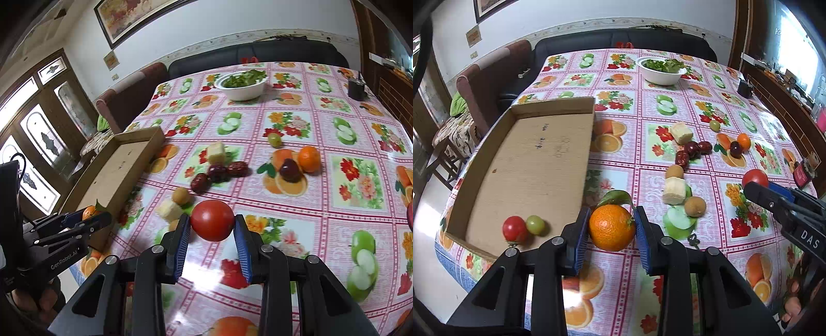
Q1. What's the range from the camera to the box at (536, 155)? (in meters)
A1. 0.245 m

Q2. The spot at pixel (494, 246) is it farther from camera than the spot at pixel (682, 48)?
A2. no

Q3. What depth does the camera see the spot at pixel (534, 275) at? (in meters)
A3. 0.051 m

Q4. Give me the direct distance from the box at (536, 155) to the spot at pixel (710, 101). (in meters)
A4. 0.438 m

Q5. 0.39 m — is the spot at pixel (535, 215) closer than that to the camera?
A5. yes

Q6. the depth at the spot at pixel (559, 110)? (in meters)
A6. 0.309 m

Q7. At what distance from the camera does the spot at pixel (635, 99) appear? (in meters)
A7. 0.342 m

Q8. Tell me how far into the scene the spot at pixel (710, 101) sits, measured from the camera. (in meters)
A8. 0.344 m

